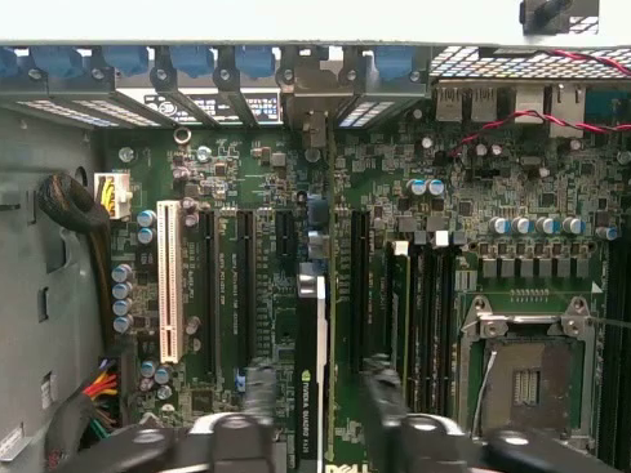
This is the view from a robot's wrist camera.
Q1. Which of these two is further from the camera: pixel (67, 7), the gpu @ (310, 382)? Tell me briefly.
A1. That's the gpu @ (310, 382).

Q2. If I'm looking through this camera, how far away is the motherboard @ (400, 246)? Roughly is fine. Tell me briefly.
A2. That's 26 cm.

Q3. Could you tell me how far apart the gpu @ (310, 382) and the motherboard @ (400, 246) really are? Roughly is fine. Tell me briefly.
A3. Just about 9 cm.

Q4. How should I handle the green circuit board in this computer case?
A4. Switch off and unplug the computer, ground yourself, and avoid touching the contacts or small components on the board.

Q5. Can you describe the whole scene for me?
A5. The photo looks into an open computer case with a green circuit board full of slots, capacitors and connectors. A row of metal slot covers with blue parts runs along the top, and a square metal-framed socket sits on the right. Dark, blurry gripper fingers reach in from the bottom, and bundled cables are on the left.

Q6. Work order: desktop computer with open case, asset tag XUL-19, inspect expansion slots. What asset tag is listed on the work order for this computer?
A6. The asset tag listed is XUL-19.

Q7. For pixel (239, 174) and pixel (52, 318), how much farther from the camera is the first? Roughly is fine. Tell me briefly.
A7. Something like 5 cm.

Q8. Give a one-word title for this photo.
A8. Electronics

